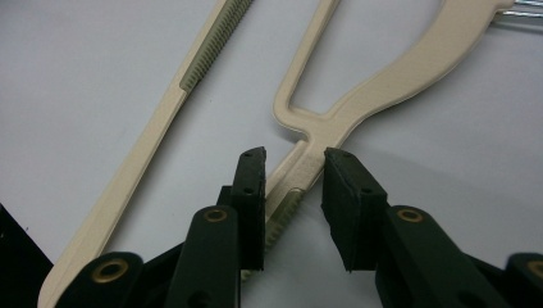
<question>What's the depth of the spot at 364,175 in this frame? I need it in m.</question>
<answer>about 0.077m</answer>
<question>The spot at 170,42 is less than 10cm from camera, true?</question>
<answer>nope</answer>
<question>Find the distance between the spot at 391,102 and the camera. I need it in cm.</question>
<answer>about 11.6cm</answer>
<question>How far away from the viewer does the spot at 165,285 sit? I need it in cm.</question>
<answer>about 6.3cm</answer>
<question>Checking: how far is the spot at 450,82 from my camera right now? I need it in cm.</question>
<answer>about 11.5cm</answer>
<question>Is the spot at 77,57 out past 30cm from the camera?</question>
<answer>nope</answer>
